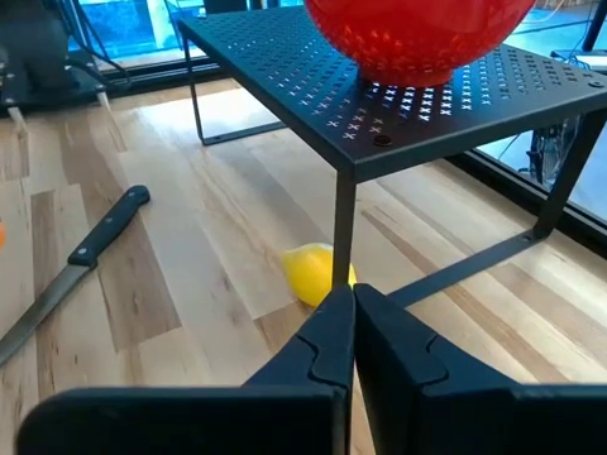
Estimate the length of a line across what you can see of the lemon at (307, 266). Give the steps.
Actual size ≈ 4.1 cm
Edge pixels: (307, 244), (307, 303)
Size in the image = 303 − 244 = 59 px
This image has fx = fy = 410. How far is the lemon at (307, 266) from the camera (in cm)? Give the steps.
Depth = focal length × actual size / size in the image = 410 × 4.1 / 59 = 28.5 cm
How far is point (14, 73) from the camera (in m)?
0.565
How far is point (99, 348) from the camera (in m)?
0.266
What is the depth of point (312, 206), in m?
0.391
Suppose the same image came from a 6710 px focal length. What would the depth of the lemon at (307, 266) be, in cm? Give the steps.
Depth = focal length × actual size / size in the image = 6710 × 4.1 / 59 = 466.3 cm
